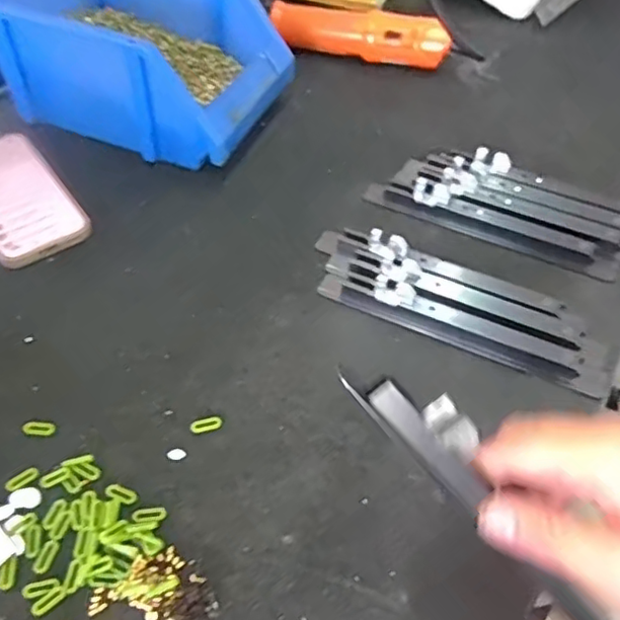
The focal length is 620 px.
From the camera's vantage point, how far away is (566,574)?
0.862 ft

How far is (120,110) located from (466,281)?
1.078ft

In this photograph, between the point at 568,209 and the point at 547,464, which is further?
the point at 568,209

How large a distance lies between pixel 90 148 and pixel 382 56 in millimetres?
311

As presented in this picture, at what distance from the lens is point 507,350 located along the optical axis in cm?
44.3

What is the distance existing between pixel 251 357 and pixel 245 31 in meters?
0.332

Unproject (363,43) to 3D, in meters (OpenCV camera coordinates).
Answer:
(0.051, -0.268, 0.659)

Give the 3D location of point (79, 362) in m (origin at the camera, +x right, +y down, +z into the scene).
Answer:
(-0.166, 0.038, 0.429)

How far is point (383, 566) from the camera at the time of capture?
35.0 cm

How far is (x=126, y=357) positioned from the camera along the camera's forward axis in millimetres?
434

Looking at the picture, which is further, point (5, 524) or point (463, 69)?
point (463, 69)

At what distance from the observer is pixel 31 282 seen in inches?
18.59

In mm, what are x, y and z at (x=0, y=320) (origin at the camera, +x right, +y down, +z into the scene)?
(-234, 8, 447)

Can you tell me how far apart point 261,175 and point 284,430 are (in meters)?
0.267

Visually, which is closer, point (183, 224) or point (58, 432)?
point (58, 432)

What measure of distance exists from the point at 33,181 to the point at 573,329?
0.448m

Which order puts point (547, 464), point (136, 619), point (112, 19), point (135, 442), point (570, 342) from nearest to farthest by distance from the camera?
point (547, 464) → point (136, 619) → point (135, 442) → point (570, 342) → point (112, 19)

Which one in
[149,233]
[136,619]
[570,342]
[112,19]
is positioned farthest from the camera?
[112,19]

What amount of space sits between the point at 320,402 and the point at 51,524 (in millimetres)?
187

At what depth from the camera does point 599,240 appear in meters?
0.510

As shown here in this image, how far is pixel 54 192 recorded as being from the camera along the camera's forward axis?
52.0cm

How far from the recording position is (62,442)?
0.384 m

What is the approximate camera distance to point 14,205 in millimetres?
509
